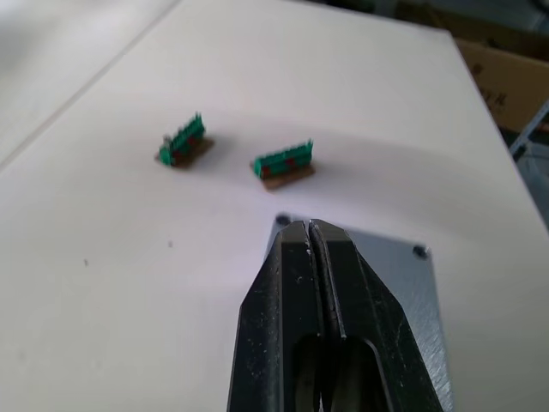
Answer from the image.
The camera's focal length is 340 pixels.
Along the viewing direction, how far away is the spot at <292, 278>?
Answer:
From the lens, the spot at <292, 278> is about 6.6 cm away.
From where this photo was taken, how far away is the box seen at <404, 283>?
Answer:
The z-distance from the camera to the box seen at <404, 283> is 14.5 cm.
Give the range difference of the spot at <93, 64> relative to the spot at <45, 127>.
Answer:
Depth-wise, the spot at <93, 64> exceeds the spot at <45, 127> by 6.6 cm.
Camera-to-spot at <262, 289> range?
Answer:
The spot at <262, 289> appears at a camera distance of 6.7 cm.
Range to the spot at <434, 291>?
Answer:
In camera coordinates, the spot at <434, 291> has a depth of 14.5 cm.
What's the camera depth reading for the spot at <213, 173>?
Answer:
Looking through the camera, the spot at <213, 173> is about 24.8 cm away.
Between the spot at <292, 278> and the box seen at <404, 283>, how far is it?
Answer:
The straight-line distance between the box seen at <404, 283> and the spot at <292, 278> is 9.6 cm.
